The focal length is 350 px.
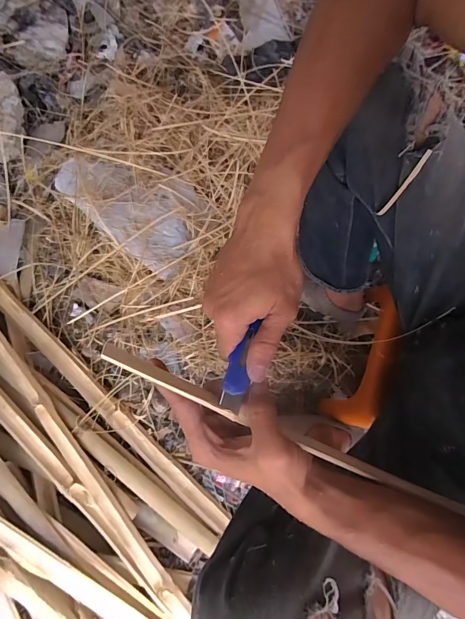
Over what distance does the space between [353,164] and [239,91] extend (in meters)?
0.501

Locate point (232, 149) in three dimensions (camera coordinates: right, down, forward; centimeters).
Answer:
(-0.1, -34.3, 75.8)

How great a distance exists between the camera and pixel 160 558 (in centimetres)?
70.5

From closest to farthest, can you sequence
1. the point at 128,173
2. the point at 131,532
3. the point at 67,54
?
the point at 131,532, the point at 128,173, the point at 67,54

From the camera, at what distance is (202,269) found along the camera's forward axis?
0.740 metres

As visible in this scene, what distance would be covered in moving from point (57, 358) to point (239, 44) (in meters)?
0.883

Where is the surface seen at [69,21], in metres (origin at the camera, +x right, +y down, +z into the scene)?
(-0.450, -0.794, 0.976)

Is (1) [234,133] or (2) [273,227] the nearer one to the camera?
(2) [273,227]

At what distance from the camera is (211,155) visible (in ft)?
2.612

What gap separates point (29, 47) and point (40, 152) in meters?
0.275

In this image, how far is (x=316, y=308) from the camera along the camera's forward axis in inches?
29.53

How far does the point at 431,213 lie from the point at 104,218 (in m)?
0.624

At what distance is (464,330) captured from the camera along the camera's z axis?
440 millimetres

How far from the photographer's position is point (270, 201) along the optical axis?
29.5cm

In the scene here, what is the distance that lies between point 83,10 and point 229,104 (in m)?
0.601

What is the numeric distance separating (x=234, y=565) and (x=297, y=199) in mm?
321

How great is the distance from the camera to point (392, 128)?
1.150 ft

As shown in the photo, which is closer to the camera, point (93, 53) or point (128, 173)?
point (128, 173)

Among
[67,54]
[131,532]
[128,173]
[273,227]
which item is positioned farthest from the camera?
[67,54]

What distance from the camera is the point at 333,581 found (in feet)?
0.922

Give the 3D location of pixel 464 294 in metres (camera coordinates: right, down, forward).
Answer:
(0.297, -0.019, 0.453)

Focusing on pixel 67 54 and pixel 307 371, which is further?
pixel 67 54

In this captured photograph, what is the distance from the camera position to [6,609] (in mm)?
671
